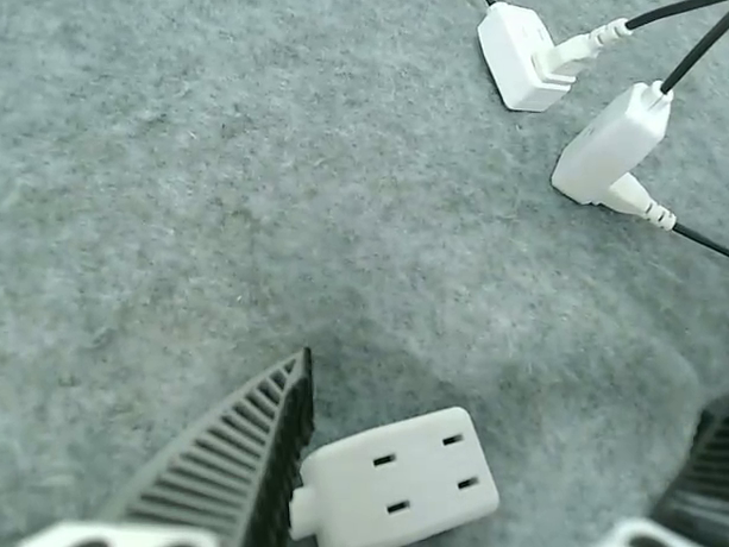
Input: Along the viewing direction, how far away is the spot at (465, 308), in cm? Number only.
Output: 19.9
Input: am i right that the spot at (385, 276) is further from camera than the spot at (718, 438)
Answer yes or no.
Output: Yes.
Input: Depth-wise, which is further back, the spot at (706, 177) or the spot at (432, 213)?
Output: spot at (706, 177)
